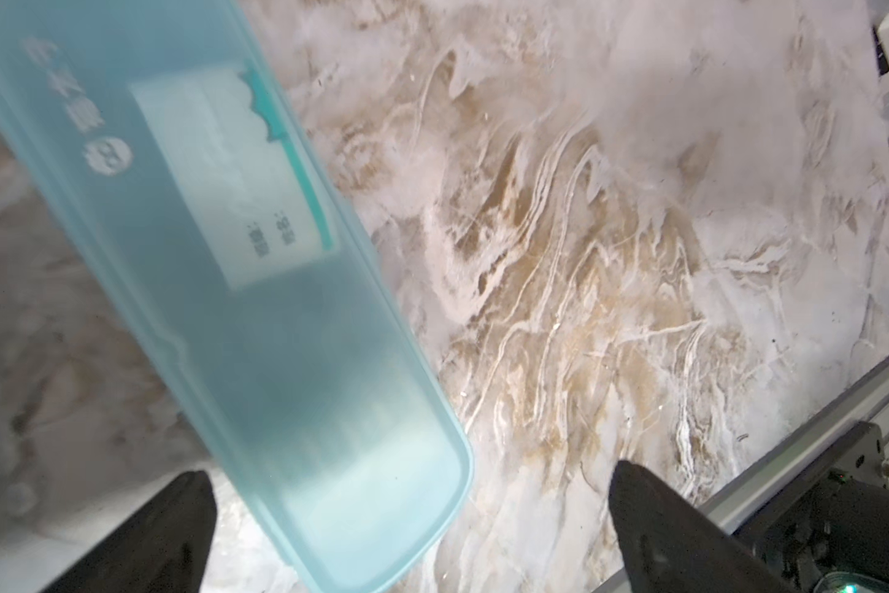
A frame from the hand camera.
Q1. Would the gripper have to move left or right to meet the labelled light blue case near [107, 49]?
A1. left

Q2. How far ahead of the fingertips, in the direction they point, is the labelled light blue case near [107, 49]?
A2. 0.068 metres

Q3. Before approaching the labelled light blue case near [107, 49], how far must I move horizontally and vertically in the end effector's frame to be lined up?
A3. 0.088 metres left / 0.084 metres up

